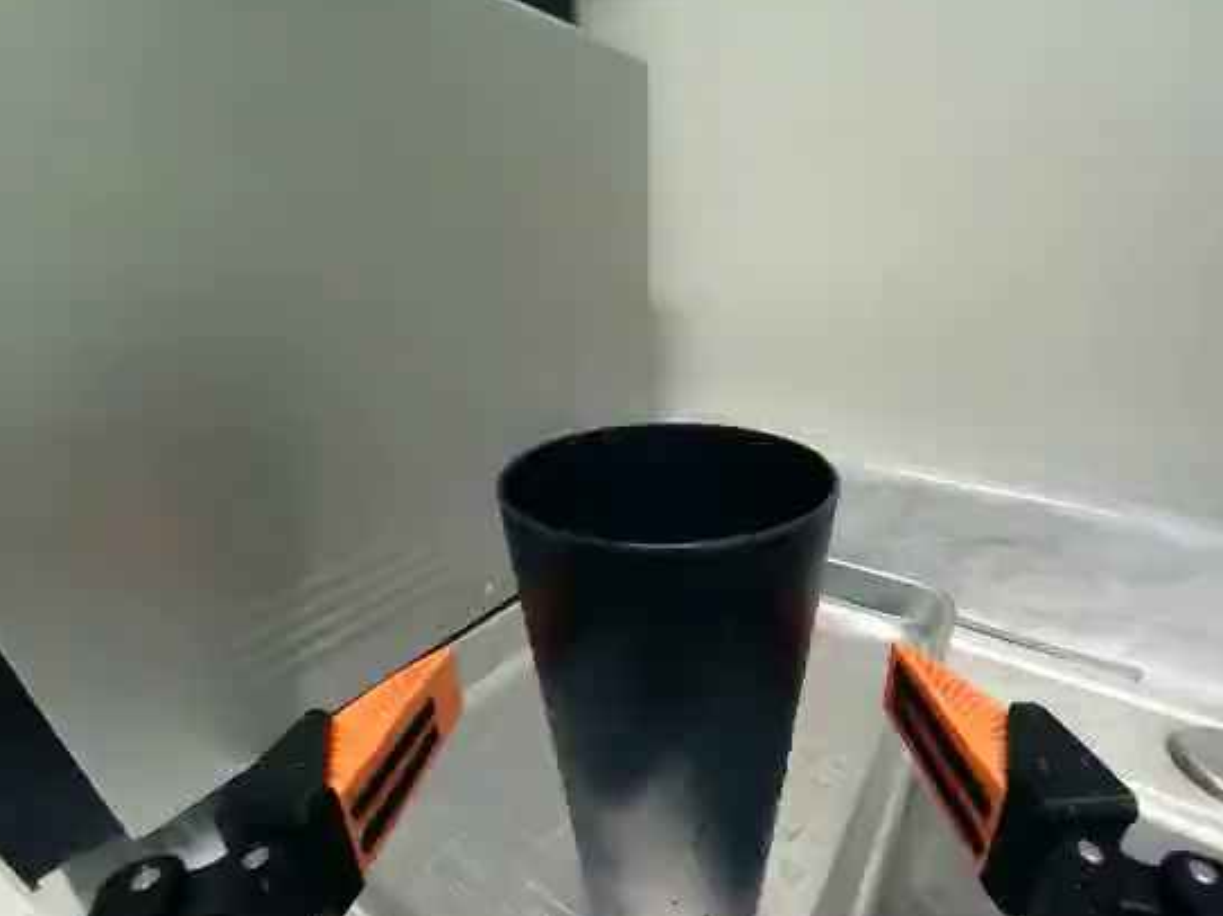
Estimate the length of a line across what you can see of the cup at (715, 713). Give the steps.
True size ~ 16.8 cm
Edges: (653, 426), (757, 902)
Size in the image = sqrt((757 - 653)**2 + (902 - 426)**2) = 487 px
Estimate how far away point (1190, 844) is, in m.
0.240
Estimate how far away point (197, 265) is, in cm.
16.7
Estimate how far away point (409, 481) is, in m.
0.252
